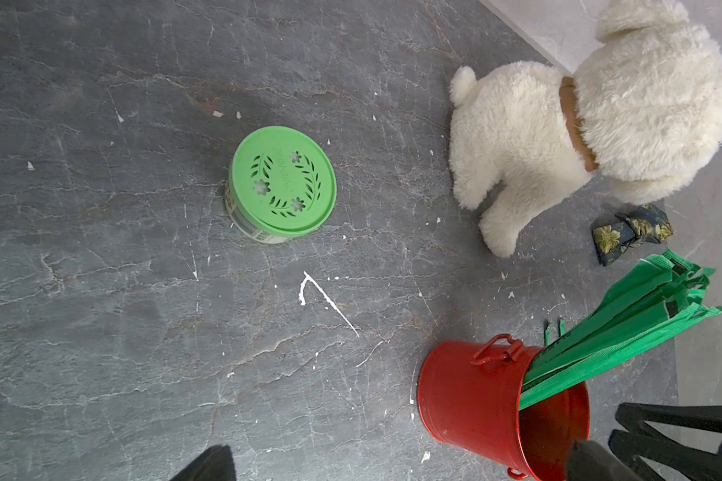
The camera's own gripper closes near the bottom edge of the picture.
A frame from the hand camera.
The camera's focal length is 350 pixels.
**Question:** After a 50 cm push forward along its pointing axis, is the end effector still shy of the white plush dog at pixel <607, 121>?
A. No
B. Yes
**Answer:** A

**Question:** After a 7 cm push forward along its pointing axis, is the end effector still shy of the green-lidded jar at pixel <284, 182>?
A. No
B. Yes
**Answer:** B

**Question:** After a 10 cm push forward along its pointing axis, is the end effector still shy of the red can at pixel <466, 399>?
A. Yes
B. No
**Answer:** A

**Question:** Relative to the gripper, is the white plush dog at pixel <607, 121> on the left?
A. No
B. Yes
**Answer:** A

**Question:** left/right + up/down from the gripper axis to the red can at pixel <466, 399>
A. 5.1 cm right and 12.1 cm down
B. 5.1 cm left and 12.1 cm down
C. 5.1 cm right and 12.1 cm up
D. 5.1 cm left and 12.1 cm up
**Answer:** A

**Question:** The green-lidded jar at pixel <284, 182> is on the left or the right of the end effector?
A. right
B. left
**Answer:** B

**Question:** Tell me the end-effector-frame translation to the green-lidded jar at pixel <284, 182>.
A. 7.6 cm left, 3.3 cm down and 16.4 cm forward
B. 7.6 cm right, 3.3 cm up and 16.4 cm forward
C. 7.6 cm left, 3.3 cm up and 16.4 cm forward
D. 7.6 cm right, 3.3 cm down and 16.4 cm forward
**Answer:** C

